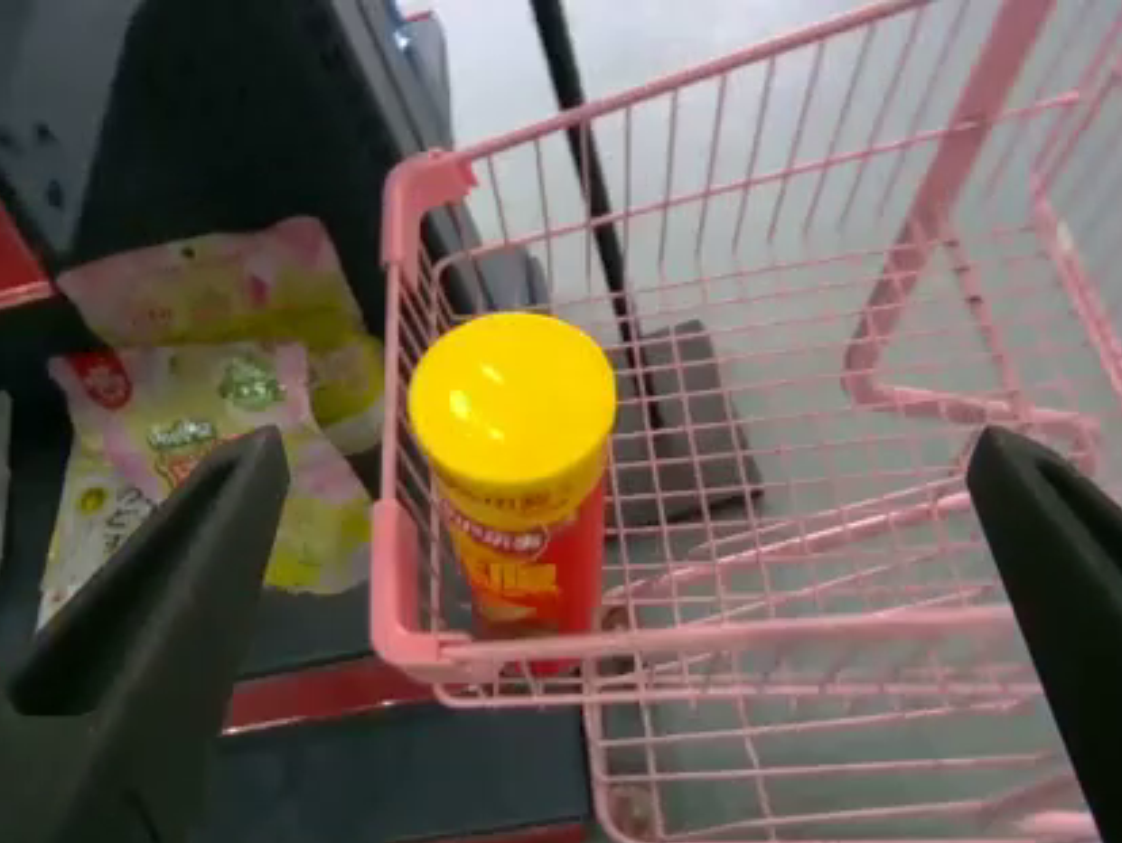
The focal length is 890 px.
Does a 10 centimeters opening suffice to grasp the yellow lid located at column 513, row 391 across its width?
yes
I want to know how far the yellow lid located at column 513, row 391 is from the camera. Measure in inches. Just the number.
11
